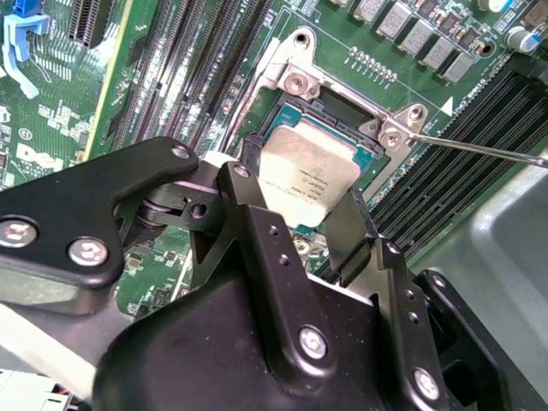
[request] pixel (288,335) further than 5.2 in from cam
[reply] No.
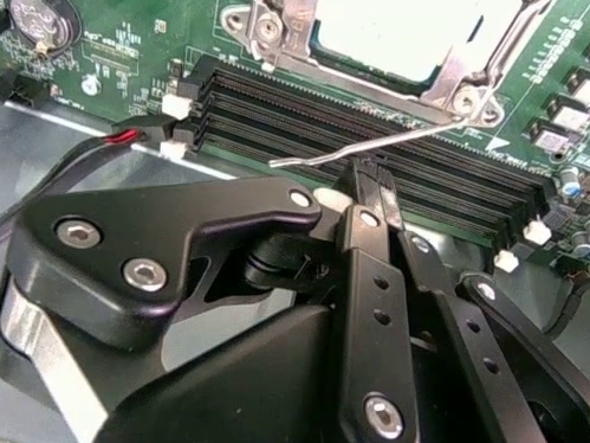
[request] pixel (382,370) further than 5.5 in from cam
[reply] No.
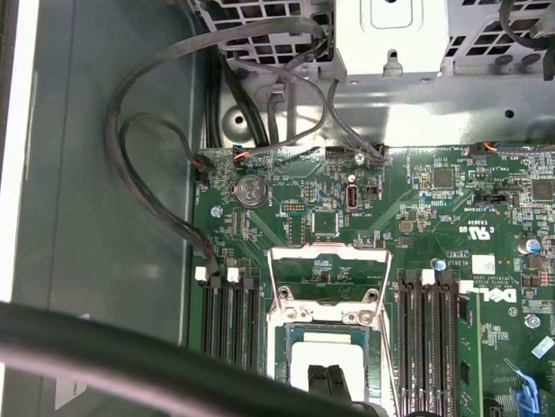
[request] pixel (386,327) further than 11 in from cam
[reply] No.
